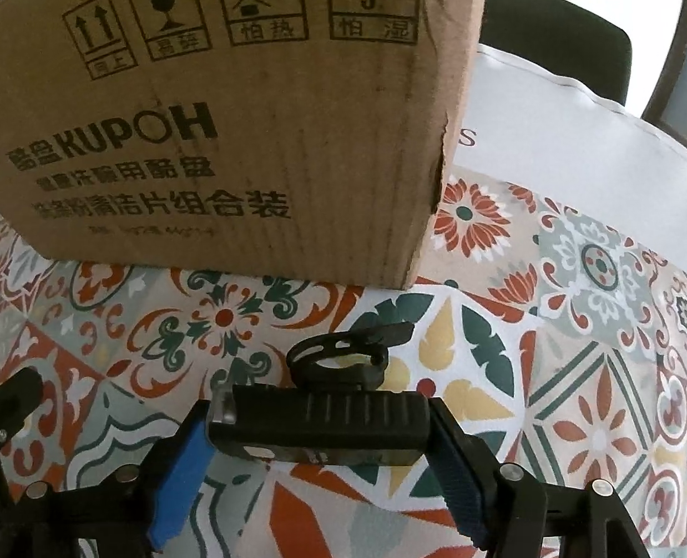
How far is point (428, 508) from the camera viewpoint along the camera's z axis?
0.337 feet

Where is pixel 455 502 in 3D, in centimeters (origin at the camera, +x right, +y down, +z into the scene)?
(3.2, 6.0, 7.5)

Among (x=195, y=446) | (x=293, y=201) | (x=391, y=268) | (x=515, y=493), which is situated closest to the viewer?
(x=515, y=493)

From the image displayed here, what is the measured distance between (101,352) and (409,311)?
0.493 ft

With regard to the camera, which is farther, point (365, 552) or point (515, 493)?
point (365, 552)

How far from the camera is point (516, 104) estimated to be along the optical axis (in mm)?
259

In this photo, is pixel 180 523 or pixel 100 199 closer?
pixel 180 523

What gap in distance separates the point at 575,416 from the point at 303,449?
0.120m

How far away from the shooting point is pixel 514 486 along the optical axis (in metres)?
0.064

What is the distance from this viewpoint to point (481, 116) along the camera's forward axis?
23.9 cm

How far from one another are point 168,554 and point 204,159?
0.146 m

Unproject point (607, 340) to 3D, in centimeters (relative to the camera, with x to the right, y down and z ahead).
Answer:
(13.8, 2.7, 13.7)

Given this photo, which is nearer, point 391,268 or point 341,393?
point 341,393

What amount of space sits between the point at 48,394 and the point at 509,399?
225 millimetres

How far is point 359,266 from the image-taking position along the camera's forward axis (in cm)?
13.4

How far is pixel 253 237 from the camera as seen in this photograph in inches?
4.93

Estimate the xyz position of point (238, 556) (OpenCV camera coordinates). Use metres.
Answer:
(-0.037, 0.102, 0.092)

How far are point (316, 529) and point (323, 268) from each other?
10.3cm

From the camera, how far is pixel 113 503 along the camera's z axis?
0.172 feet

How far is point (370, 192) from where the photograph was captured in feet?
0.318

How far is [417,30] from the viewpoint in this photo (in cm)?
5.3

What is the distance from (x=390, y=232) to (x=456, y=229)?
76mm

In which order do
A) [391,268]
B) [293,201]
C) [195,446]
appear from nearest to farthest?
1. [195,446]
2. [293,201]
3. [391,268]
